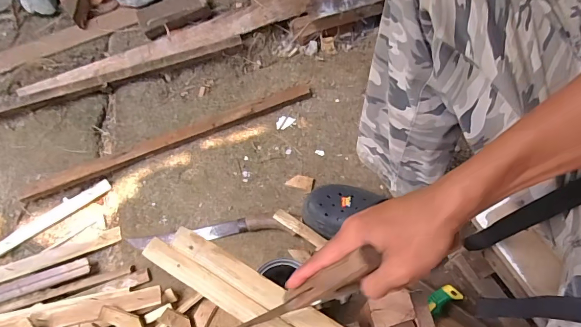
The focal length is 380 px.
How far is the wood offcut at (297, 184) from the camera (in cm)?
81.5
